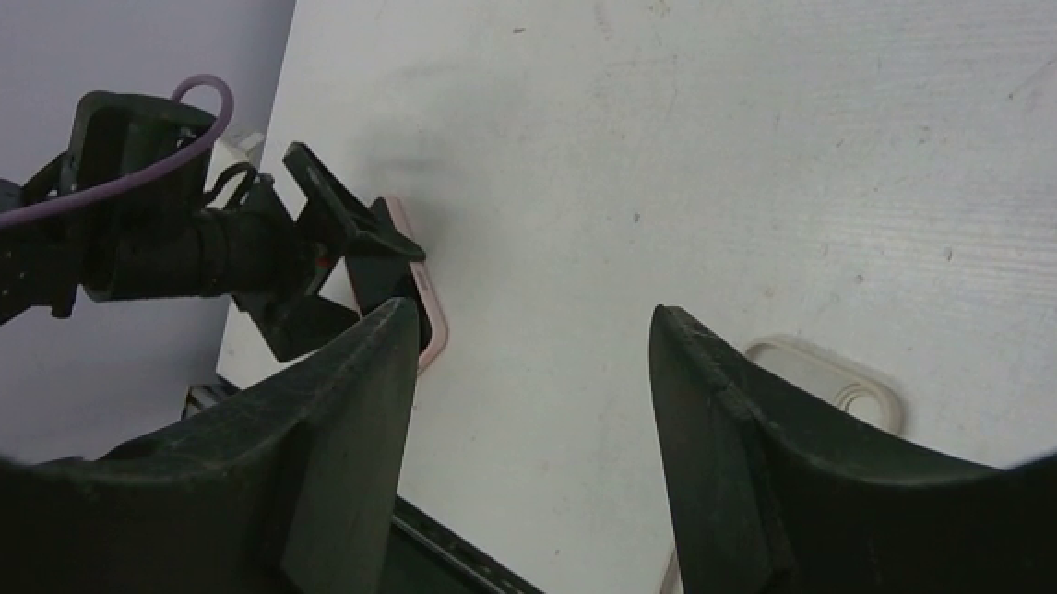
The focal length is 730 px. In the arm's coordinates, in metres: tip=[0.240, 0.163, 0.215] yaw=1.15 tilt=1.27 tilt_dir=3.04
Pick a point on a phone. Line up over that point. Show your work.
Phone: pixel (380, 279)
Where the gripper would land: (909, 371)
Gap right in the image ≈ -0.368 m
Gap up in the image ≈ 0.086 m
Image right, in the arm's axes = (cos(yaw), sin(yaw)) = (cos(1.15), sin(1.15)) = (0.408, 0.913)
Image up, in the arm's axes = (-sin(yaw), cos(yaw)) = (-0.913, 0.408)
Move = gap right × image right + gap up × image up = -0.368 × (0.408, 0.913) + 0.086 × (-0.913, 0.408) = (-0.229, -0.301) m
Goal = tip + move = (0.240, 0.163) + (-0.229, -0.301) = (0.011, -0.138) m
Length of the move = √((-0.229)² + (-0.301)²) = 0.378 m
Lined up to begin with (within 0.02 m)? 0.378 ≥ 0.02, so no
